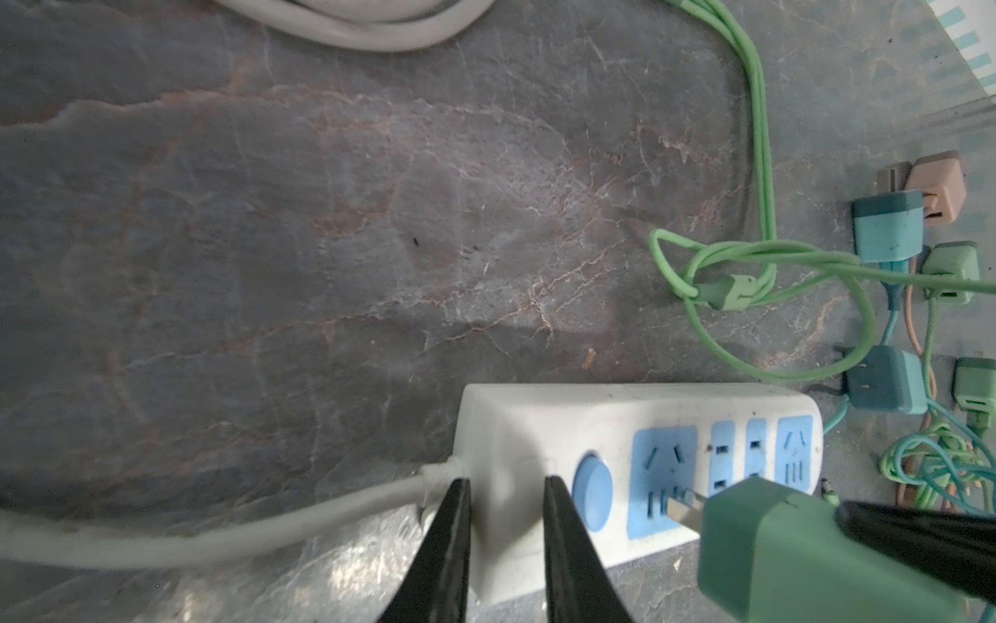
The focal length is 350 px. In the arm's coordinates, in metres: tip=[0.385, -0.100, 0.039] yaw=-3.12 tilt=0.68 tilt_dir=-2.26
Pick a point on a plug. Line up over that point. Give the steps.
Plug: pixel (782, 545)
Spot straight below the gripper: (501, 501)
Offset right in the picture: about 0.056 m
Offset up in the picture: about -0.005 m
Picture right, in the arm's axes = (cos(yaw), sin(yaw)) = (cos(-3.12), sin(-3.12)) = (-1.000, -0.022)
Picture up, in the arm's axes = (-sin(yaw), cos(yaw)) = (0.022, -1.000)
Move = offset right * picture right + offset up * picture up = 0.056 * (-1.000, -0.022) + (-0.005) * (0.022, -1.000) = (-0.056, 0.004) m
New position = tip + move = (0.385, -0.100) + (-0.056, 0.004) = (0.329, -0.096) m
Length of the move = sqrt((-0.056)^2 + 0.004^2) = 0.056 m
Lined up to begin with (within 0.02 m)? 0.056 >= 0.02, so no
